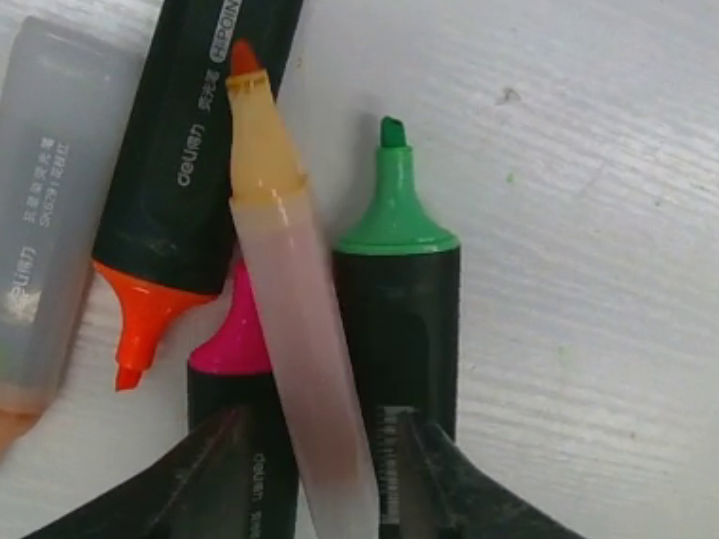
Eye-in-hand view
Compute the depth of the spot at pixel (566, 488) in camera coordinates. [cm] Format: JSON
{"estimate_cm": 19.1}
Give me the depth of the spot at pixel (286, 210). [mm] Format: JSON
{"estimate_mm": 132}
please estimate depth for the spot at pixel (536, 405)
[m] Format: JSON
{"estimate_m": 0.184}
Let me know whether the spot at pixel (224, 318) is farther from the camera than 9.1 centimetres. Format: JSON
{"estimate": true}
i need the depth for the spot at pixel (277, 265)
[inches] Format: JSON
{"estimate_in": 5.3}
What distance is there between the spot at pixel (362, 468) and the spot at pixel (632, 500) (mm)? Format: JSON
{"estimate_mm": 86}
